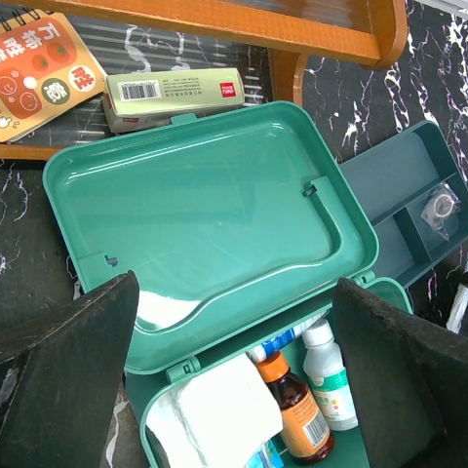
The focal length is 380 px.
<question>Suppose the spiral notebook were carried across to the other side of the gripper. Would the gripper then be to the left of it, as the camera sees it?</question>
<answer>Yes.</answer>
<question>Would at least one of these be false in the camera view: 'the spiral notebook is right of the gripper', 'the gripper is left of the spiral notebook'?</question>
<answer>Yes.</answer>
<question>A stop to keep the brown bottle at pixel 306,434 from being shoved away by the gripper should go on which side of the brown bottle at pixel 306,434, right or left, in the camera's view?</question>
<answer>Right.</answer>
